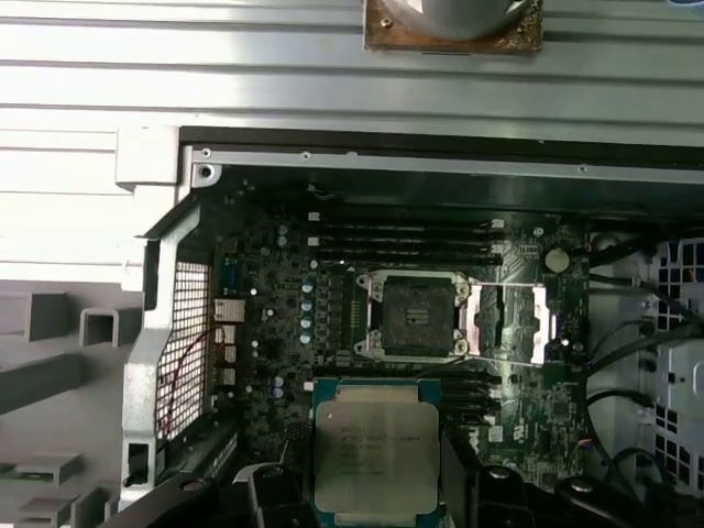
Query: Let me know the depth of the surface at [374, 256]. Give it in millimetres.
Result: 361 mm
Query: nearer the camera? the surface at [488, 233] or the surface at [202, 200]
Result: the surface at [202, 200]
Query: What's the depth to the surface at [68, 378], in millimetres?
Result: 360 mm
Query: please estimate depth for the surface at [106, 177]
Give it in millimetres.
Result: 388 mm
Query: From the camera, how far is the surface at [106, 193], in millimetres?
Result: 387 mm
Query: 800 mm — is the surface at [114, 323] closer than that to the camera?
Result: yes
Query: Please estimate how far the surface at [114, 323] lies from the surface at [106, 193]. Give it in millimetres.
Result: 126 mm
